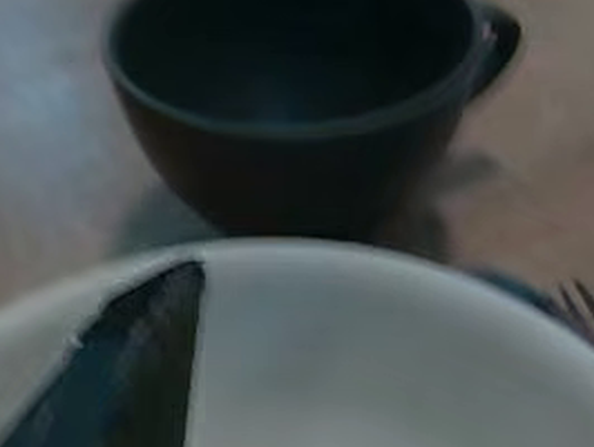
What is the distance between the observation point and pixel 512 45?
26.7 cm

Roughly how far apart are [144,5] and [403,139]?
0.288ft

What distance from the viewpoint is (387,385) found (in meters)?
0.185

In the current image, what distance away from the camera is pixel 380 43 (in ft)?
0.881

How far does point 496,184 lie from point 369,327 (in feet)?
0.369

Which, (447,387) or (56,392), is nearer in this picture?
(56,392)

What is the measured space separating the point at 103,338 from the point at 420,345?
104 mm

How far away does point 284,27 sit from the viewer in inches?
10.93

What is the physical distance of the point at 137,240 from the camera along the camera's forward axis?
26.9cm

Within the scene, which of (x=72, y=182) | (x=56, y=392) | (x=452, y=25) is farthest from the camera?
(x=72, y=182)

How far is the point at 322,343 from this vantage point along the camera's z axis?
187 millimetres

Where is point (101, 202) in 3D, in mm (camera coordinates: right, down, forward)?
(-58, -7, 283)

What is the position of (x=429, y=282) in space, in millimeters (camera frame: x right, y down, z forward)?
(27, 12, 184)

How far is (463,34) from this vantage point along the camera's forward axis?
23.6 centimetres

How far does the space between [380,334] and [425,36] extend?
0.347ft

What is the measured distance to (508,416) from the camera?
176 mm

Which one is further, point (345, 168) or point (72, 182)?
point (72, 182)

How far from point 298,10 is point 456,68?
0.063 meters

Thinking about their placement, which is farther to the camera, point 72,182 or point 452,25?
point 72,182

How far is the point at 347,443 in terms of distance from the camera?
0.614 feet

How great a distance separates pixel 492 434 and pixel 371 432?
0.079 ft

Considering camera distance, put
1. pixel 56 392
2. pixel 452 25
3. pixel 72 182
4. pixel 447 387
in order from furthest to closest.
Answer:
pixel 72 182 → pixel 452 25 → pixel 447 387 → pixel 56 392

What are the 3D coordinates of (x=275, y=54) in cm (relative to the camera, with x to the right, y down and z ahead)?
(-0.6, -5.1, 27.7)
